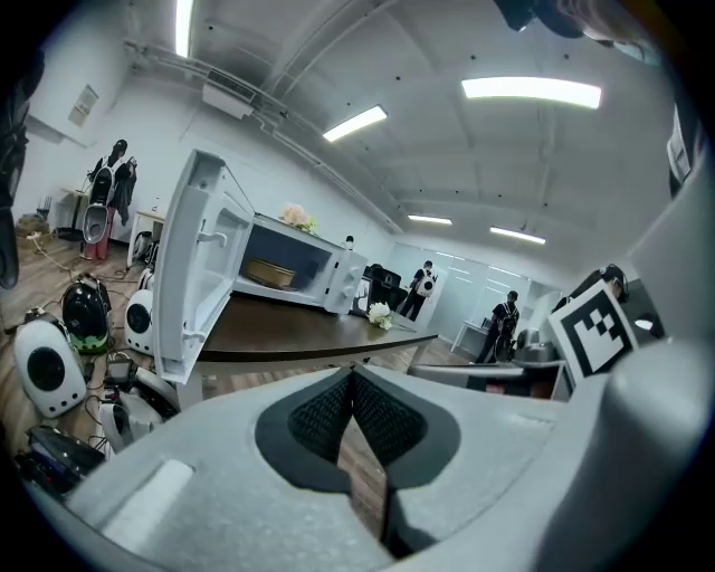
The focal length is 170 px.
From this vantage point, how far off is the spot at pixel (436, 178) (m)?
3.380 metres
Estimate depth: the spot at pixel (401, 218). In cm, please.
506.7 centimetres
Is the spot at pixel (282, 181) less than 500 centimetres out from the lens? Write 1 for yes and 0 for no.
1
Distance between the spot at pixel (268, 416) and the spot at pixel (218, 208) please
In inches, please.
7.5 inches
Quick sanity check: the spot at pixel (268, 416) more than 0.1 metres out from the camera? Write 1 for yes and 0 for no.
0
